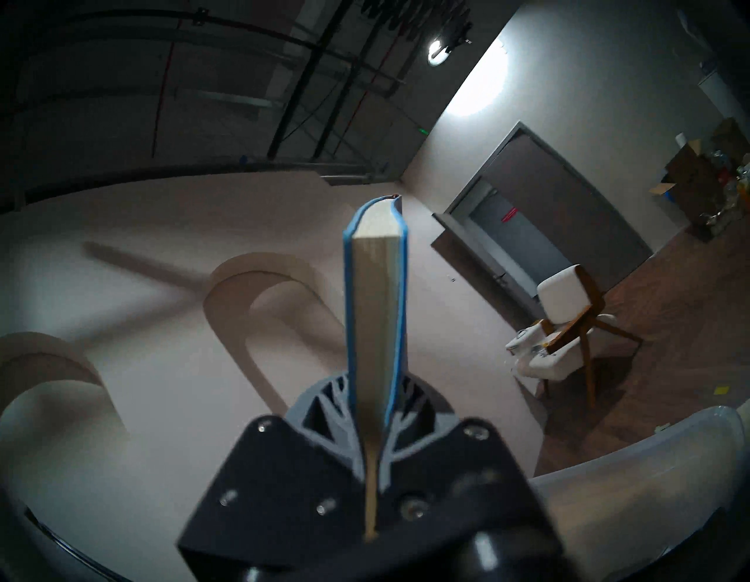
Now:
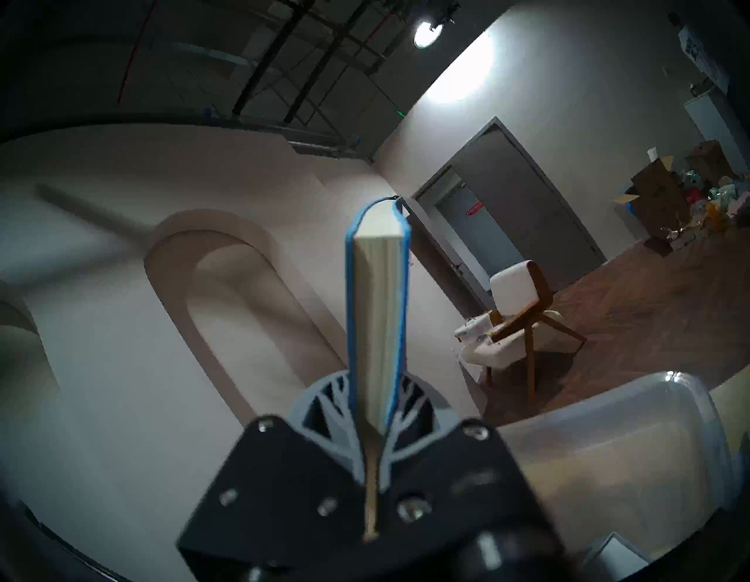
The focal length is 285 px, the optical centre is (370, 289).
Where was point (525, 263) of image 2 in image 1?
[573, 268]
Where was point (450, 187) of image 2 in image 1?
[482, 196]
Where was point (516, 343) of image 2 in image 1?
[573, 352]
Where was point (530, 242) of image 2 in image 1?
[573, 243]
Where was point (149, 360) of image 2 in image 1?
[217, 402]
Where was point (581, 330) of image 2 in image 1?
[637, 330]
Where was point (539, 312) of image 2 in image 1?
[592, 318]
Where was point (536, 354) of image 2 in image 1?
[594, 362]
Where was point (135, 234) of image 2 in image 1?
[192, 283]
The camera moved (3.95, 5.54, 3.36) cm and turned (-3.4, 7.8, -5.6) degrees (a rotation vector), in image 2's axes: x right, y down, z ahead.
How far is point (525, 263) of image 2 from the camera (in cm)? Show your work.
In image 1: (573, 268)
Lens distortion: too large to triangulate
Depth ≈ 204.7 cm
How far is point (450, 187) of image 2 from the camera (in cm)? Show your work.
In image 1: (482, 196)
Lens distortion: small
With the camera's turn undone = (482, 196) rotated by (3.4, -7.8, 5.6) degrees = (450, 191)
Parallax in y = 191 - 187 = 4 px, too small to triangulate
Depth ≈ 497.6 cm
